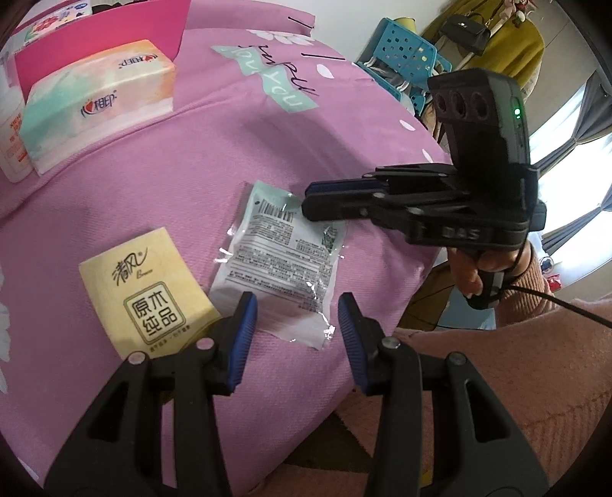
Estimate the camera's range to the point at (339, 364).
1: 13.4 centimeters
2: 6.9 centimeters
Answer:
1
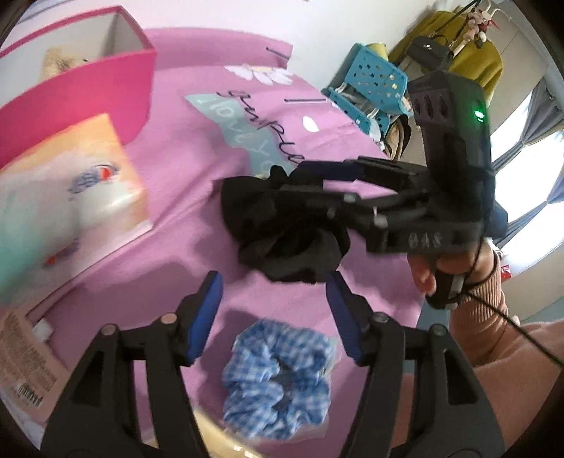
Estimate the camera's range to the point at (360, 168).
1: 32.6 centimeters
2: 16.9 centimeters
Answer:
2
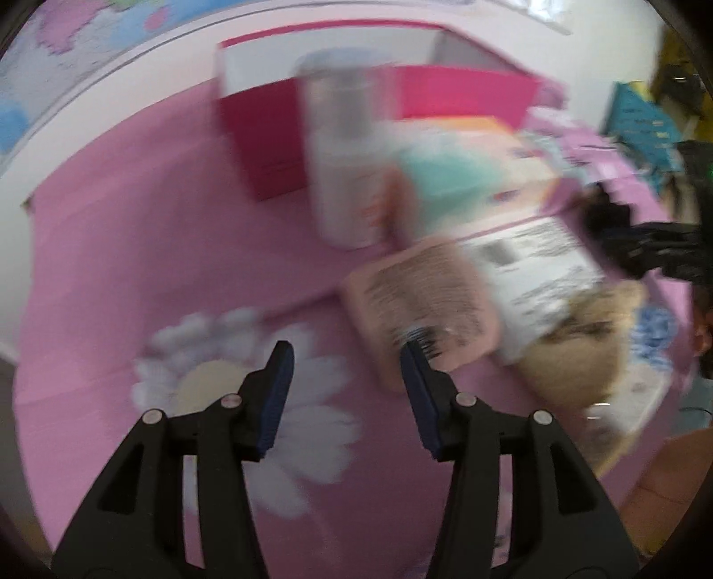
Estimate the camera's range to the point at (389, 195).
1: 13.7 centimeters
2: 8.5 centimeters
3: 21.9 centimeters
4: 35.1 centimeters
Answer:
1
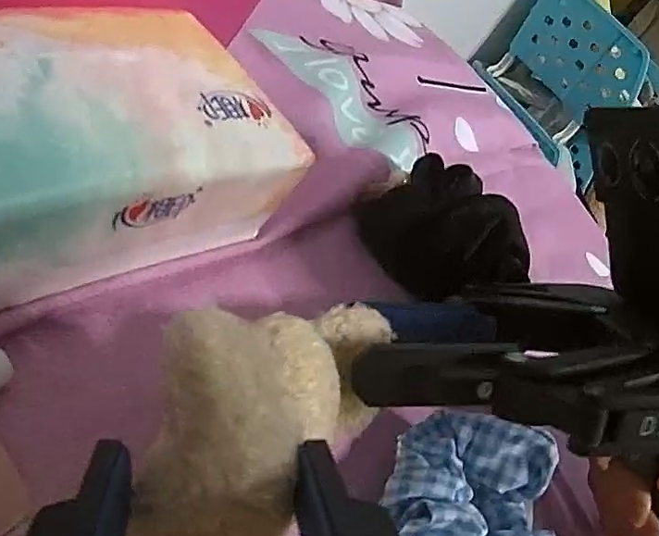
Estimate the camera's range to the point at (104, 227).
1: 9.1 centimeters
2: 14.0 centimeters
3: 21.5 centimeters
4: 32.9 centimeters
Answer:
2
